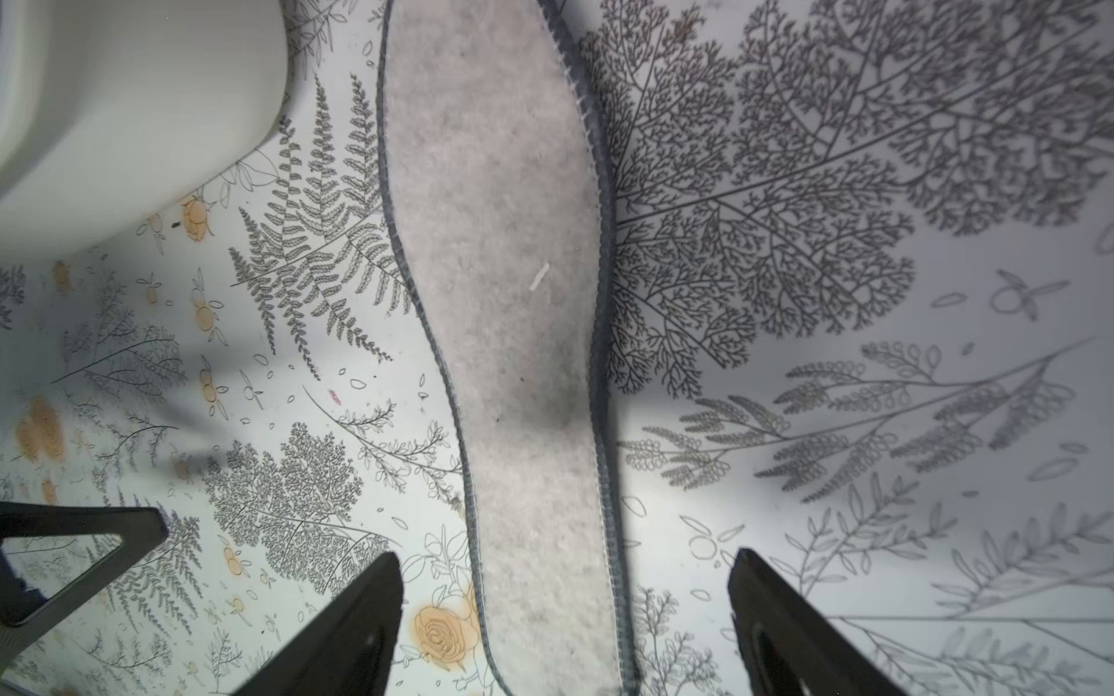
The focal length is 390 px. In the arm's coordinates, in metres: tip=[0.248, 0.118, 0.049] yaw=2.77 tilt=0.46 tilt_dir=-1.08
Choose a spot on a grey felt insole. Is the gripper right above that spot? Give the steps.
Grey felt insole: at (489, 163)
Spot straight below the gripper: (605, 494)
Gap right in the picture ~ -0.041 m
Gap up in the picture ~ 0.101 m
Picture right, in the arm's axes = (cos(yaw), sin(yaw)) = (cos(2.77), sin(2.77)) = (-0.932, 0.363)
Picture up, in the arm's axes = (-sin(yaw), cos(yaw)) = (-0.363, -0.932)
Move = gap right * picture right + gap up * picture up = -0.041 * (-0.932, 0.363) + 0.101 * (-0.363, -0.932) = (0.002, -0.109) m
Target = tip + move = (0.248, 0.118) + (0.002, -0.109) = (0.250, 0.009) m
Distance to move = sqrt(0.002**2 + (-0.109)**2) = 0.109 m
Lined up (within 0.02 m)? 0.109 >= 0.02, so no
